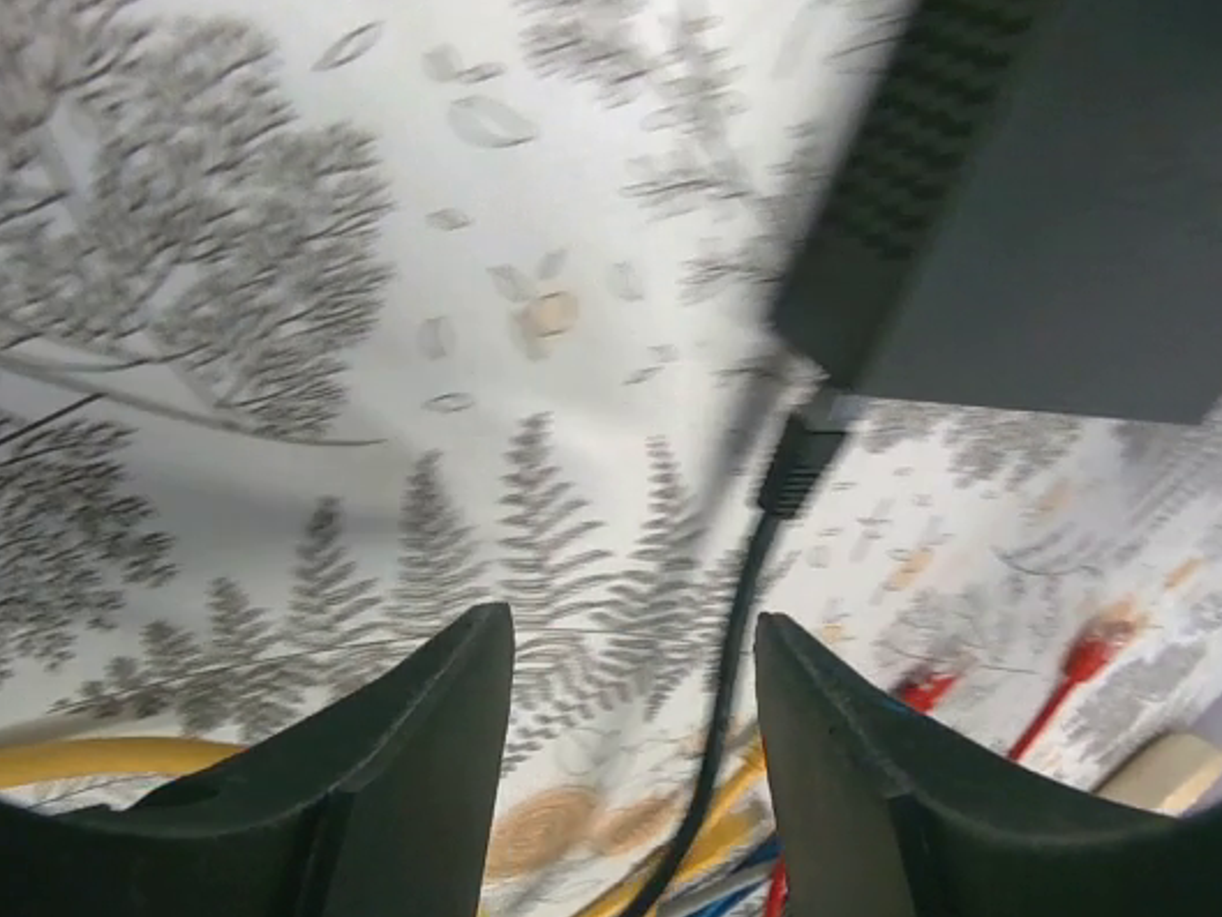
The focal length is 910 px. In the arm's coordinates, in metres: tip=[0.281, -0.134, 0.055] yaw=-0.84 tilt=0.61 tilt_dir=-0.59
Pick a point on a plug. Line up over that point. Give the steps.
Plug: pixel (800, 463)
Going straight down, the gripper lands at: (529, 516)
Error right in the picture ≈ 0.049 m
Error up in the picture ≈ 0.004 m
Picture right, in the arm's axes = (cos(yaw), sin(yaw)) = (cos(-0.84), sin(-0.84)) = (0.667, -0.745)
Picture up, in the arm's axes = (-sin(yaw), cos(yaw)) = (0.745, 0.667)
Move = error right · picture right + error up · picture up = 0.049 · (0.667, -0.745) + 0.004 · (0.745, 0.667) = (0.036, -0.034) m
Target = tip + move = (0.281, -0.134) + (0.036, -0.034) = (0.317, -0.168) m
Length of the move = √(0.036² + (-0.034)²) = 0.050 m
Lined up before the move (within 0.02 m)? 0.050 ≥ 0.02, so no
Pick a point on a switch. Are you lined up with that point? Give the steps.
Switch: pixel (1119, 167)
Going straight down, the gripper lands at: (529, 516)
Error right in the picture ≈ 0.105 m
Error up in the picture ≈ 0.054 m
Picture right, in the arm's axes = (cos(yaw), sin(yaw)) = (cos(-0.84), sin(-0.84)) = (0.667, -0.745)
Picture up, in the arm's axes = (-sin(yaw), cos(yaw)) = (0.745, 0.667)
Move = error right · picture right + error up · picture up = 0.105 · (0.667, -0.745) + 0.054 · (0.745, 0.667) = (0.110, -0.042) m
Target = tip + move = (0.281, -0.134) + (0.110, -0.042) = (0.391, -0.176) m
Length of the move = √(0.110² + (-0.042)²) = 0.118 m
Lined up (within 0.02 m)? 0.118 ≥ 0.02, so no
